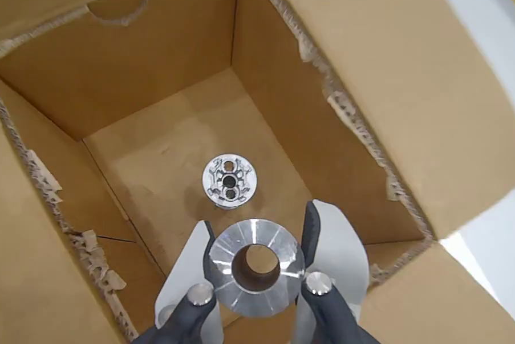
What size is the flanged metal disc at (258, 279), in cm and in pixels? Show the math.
Physical span ≈ 3.5 cm
Endpoints: (252, 219), (262, 316)
Span in the image = √((262 − 252)² + (316 − 219)²) = 98 px
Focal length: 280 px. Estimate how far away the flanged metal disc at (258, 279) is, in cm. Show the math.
Depth = focal length × physical span / span in the image = 280 × 3.5 / 98 = 10.0 cm
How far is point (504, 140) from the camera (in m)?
0.224
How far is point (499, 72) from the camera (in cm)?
129.2
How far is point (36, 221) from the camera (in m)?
0.169
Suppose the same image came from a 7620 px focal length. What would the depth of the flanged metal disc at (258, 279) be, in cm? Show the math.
Depth = focal length × physical span / span in the image = 7620 × 3.5 / 98 = 272.1 cm
